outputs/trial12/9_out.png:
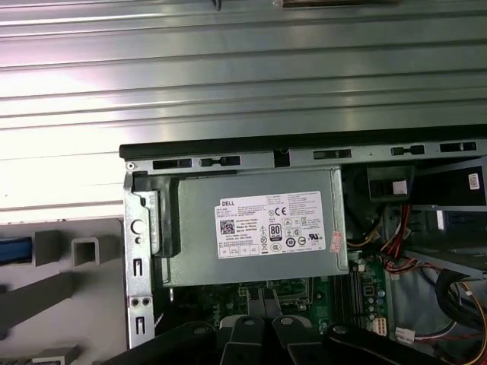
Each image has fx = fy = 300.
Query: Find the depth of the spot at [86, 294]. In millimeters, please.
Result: approximately 358 mm
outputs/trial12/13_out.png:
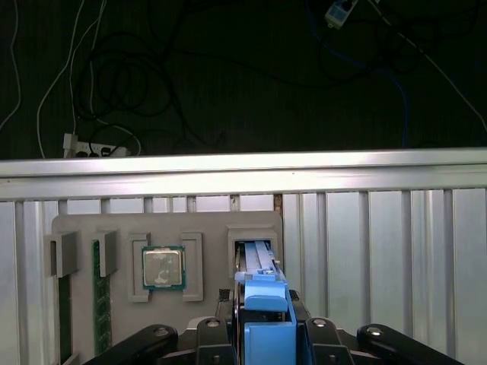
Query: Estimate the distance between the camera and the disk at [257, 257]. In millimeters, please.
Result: approximately 192 mm
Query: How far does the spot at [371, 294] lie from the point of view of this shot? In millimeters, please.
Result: approximately 280 mm
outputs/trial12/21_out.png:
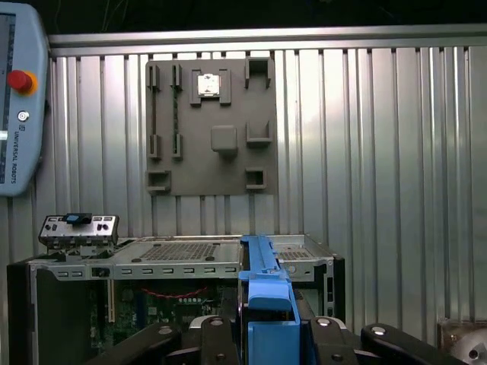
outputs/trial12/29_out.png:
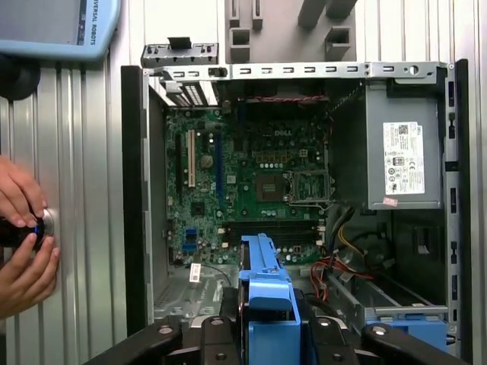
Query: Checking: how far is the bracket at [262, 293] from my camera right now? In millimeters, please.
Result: approximately 122 mm
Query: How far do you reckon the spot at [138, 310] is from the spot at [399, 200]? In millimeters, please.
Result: approximately 299 mm
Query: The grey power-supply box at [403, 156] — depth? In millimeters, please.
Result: approximately 321 mm
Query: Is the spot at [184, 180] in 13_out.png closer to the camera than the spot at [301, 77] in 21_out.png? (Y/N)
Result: Y
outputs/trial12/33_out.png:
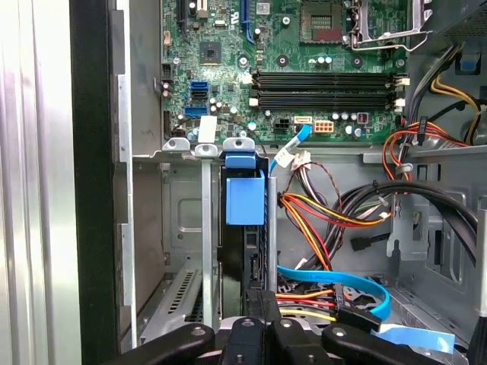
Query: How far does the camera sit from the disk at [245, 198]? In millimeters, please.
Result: approximately 166 mm
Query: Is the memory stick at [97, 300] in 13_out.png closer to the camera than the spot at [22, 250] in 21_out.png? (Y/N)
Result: Y
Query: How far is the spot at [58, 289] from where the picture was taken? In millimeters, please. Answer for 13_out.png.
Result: approximately 253 mm
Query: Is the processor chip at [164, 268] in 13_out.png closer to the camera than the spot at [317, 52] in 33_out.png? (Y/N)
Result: Y
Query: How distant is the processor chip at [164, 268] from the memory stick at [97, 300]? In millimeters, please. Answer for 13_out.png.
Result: approximately 59 mm
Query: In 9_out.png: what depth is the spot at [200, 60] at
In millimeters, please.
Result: approximately 385 mm
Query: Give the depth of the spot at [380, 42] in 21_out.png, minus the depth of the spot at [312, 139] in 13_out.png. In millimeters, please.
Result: -633 mm
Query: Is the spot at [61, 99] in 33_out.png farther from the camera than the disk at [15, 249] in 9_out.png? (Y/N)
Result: N
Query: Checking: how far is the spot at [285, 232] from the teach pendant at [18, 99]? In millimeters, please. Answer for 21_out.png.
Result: approximately 460 mm
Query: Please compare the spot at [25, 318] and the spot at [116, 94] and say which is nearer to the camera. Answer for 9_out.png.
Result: the spot at [25, 318]
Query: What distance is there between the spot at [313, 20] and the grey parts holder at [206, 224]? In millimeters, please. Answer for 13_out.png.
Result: approximately 1105 mm
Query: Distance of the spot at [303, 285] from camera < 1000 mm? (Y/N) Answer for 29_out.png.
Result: Y
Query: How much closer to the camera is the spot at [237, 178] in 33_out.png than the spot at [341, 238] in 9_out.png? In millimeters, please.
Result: 51 mm
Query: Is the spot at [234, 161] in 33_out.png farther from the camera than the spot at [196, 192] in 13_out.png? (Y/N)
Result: N
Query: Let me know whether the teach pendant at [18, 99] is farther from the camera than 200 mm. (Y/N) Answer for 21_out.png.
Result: Y
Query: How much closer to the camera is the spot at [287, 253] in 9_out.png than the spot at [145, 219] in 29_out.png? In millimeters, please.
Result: 98 mm
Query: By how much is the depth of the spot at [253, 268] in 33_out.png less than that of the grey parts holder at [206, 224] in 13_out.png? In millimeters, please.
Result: 95 mm
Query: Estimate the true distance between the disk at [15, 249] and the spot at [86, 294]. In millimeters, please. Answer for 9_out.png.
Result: approximately 95 mm
